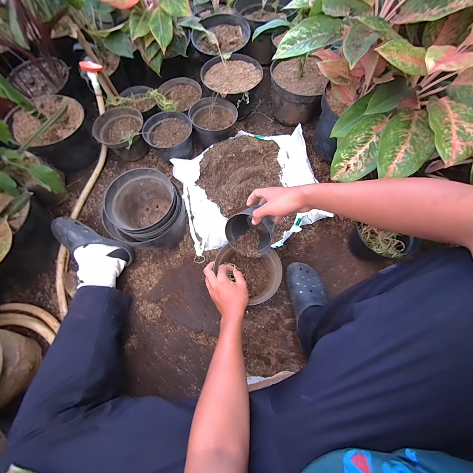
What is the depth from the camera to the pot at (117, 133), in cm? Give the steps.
Edges: (92, 134), (141, 134)
Real span parallel to the image plane ≈ 18.9 cm
Apparent span = 141 − 92 = 49 px
Focal length ≈ 210 px
Distance = focal length × real span ÷ apparent span = 210 × 18.9 ÷ 49 = 81.0 cm
